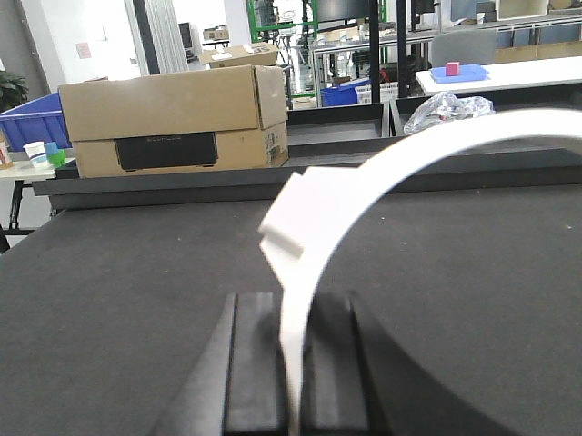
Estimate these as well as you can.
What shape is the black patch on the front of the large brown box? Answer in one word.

Rectangle

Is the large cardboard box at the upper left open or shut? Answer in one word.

Shut

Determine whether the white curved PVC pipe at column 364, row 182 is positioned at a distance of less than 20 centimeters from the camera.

Yes

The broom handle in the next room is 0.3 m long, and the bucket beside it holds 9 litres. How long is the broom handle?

0.3 m

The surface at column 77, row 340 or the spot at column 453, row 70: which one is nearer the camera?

surface at column 77, row 340

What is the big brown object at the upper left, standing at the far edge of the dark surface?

A cardboard box

